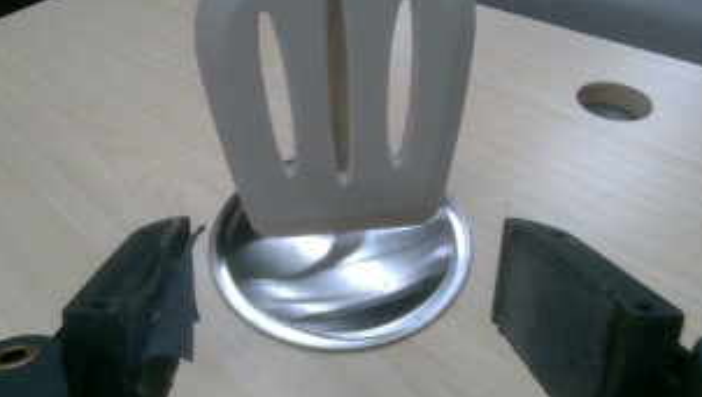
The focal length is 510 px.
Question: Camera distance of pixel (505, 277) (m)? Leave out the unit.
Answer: 0.104

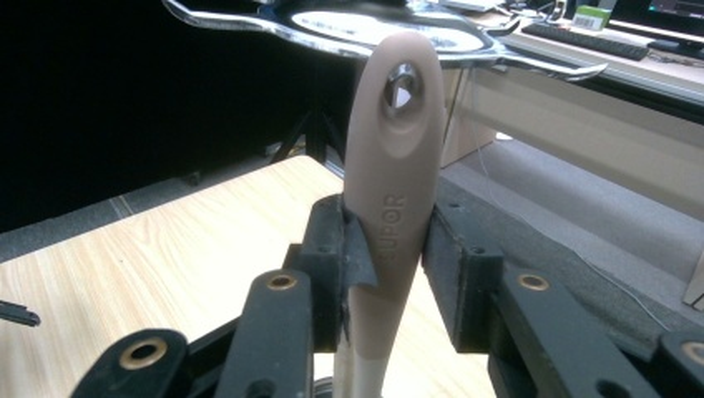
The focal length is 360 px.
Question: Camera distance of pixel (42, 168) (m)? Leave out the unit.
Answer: 1.083

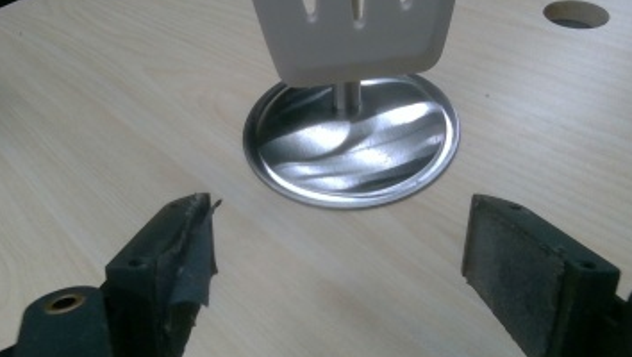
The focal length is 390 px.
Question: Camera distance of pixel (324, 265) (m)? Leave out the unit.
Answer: 0.209

